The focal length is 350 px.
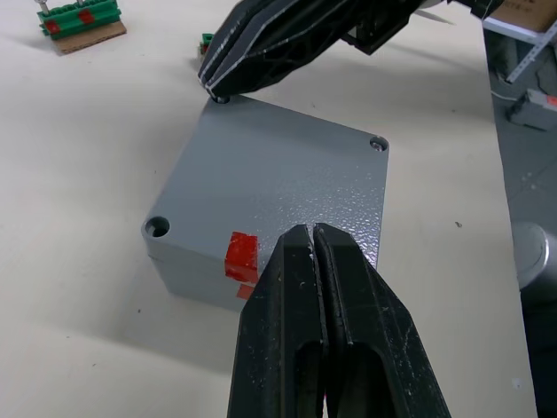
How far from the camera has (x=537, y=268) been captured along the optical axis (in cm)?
30.7

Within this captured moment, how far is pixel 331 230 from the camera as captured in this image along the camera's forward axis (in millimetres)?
92

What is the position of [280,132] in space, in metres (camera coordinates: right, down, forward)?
(0.001, -0.030, 0.136)

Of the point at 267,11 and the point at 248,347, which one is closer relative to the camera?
the point at 248,347

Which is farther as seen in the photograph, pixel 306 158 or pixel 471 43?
pixel 471 43

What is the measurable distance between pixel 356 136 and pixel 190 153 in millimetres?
67

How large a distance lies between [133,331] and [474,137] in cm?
24.4

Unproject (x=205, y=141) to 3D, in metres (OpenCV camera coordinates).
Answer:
(-0.027, -0.025, 0.128)

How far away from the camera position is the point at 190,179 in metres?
0.119

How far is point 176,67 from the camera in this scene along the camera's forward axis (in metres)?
0.233

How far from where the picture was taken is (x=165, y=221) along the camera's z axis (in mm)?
111

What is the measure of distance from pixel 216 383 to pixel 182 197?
0.260 ft

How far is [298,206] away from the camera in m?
0.117

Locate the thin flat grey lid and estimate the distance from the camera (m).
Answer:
[286, 172], 0.126 m

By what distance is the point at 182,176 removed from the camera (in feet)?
0.393

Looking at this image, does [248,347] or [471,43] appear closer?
[248,347]

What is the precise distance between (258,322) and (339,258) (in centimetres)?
2.2

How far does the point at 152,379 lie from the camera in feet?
0.456
